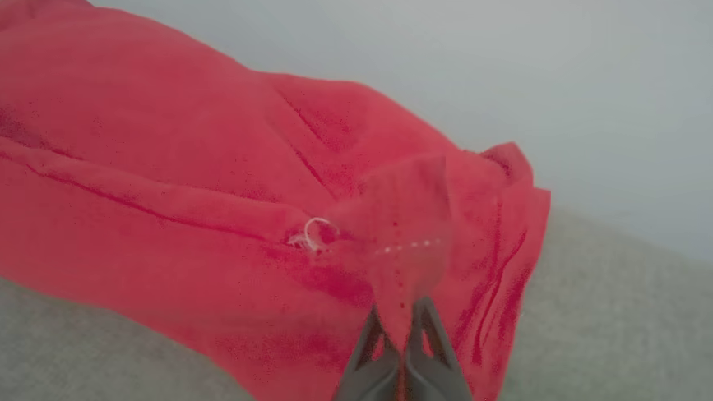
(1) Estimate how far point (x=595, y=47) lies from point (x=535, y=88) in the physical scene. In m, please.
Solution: 0.047 m
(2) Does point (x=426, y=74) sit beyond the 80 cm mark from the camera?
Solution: no
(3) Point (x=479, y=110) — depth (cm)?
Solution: 33.3 cm
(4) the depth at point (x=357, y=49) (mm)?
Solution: 344 mm
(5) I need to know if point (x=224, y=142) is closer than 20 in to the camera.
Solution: yes
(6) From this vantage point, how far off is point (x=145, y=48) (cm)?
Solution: 24.2 cm
